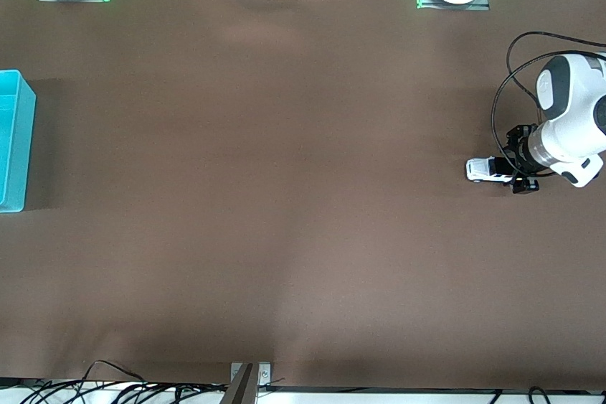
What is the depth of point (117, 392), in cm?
94.5
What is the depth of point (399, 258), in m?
1.033
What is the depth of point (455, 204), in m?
1.071
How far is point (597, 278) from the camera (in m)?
1.024
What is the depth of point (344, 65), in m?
1.186
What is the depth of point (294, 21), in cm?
121.3
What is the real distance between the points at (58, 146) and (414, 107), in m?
0.869
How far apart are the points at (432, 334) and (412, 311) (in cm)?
5.8
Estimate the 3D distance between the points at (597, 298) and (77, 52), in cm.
133.7
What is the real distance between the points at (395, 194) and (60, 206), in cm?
77.0
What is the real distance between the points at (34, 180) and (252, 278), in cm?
55.5
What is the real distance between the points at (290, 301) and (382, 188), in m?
0.333
